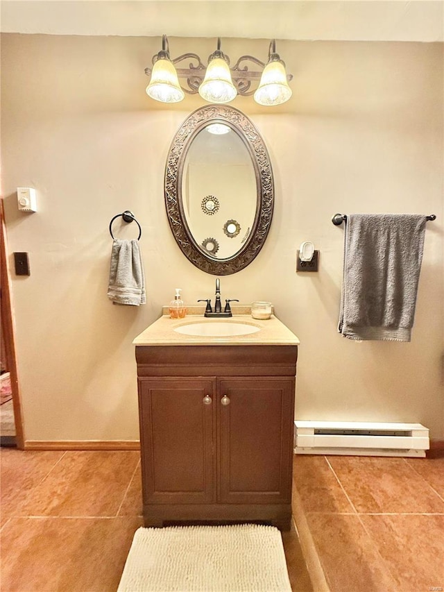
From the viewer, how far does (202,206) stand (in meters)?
1.49

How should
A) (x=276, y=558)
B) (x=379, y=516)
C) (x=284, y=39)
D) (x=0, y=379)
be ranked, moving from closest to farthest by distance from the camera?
1. (x=276, y=558)
2. (x=379, y=516)
3. (x=284, y=39)
4. (x=0, y=379)

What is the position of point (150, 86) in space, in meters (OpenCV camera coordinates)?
(-0.33, -0.97, 1.26)

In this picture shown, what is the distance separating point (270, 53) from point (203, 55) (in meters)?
0.36

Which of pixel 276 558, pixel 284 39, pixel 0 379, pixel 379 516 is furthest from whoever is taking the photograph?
pixel 0 379

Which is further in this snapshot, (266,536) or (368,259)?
(368,259)

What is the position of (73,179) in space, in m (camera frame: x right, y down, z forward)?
(-0.82, -0.65, 1.50)

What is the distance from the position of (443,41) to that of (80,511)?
117 inches

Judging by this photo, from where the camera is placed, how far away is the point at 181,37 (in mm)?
1426

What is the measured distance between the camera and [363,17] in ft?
4.33

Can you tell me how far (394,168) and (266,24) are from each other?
3.25 ft

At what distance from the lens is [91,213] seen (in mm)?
1518

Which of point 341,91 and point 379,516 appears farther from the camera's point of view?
point 341,91

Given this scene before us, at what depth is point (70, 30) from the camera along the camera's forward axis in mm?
1412

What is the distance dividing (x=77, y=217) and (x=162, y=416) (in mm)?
1173

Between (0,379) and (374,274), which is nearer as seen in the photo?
(374,274)

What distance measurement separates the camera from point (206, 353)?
1061 mm

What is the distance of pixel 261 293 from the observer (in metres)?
1.57

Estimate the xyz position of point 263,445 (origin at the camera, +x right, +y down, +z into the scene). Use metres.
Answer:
(0.17, 0.61, 1.10)

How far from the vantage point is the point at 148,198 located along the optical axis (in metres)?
1.51

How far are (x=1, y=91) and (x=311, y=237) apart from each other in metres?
1.85

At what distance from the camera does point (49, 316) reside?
1569 mm

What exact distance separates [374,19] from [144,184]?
4.61ft
